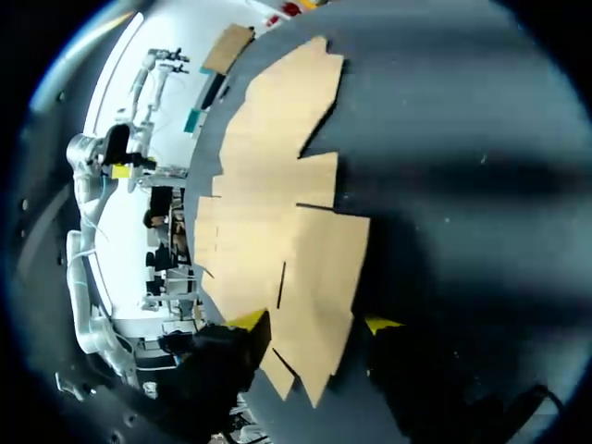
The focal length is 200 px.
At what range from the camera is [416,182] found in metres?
0.089

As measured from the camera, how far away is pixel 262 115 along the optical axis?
210mm

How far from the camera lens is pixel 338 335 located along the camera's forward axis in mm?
117

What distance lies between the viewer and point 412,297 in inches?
3.47

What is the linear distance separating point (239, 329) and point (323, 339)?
71mm

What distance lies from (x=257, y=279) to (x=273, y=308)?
3.6cm

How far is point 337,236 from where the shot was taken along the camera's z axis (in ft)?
0.405

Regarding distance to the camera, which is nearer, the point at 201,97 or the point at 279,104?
the point at 279,104

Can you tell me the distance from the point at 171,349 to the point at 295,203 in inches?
145.47

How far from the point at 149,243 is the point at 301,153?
158.47 inches

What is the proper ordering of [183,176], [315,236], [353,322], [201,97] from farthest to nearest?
[183,176], [201,97], [315,236], [353,322]

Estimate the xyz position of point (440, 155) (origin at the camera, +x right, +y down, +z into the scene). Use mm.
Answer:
(69, -43, 78)

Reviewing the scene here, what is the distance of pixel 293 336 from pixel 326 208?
0.108 metres

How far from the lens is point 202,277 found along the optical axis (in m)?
0.365

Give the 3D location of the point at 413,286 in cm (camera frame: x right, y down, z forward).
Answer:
(5.4, 2.5, 8.8)

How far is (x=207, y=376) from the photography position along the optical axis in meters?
0.051

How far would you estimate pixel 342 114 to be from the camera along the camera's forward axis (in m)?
0.125

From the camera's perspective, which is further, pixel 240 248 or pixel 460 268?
pixel 240 248

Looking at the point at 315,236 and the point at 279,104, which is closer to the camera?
the point at 315,236

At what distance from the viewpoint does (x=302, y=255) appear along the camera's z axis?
14.6 cm

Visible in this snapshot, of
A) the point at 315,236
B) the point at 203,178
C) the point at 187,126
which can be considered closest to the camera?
the point at 315,236

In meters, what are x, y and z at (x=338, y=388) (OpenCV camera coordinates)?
(0.022, 0.117, 0.115)

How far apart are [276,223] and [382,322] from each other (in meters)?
0.123
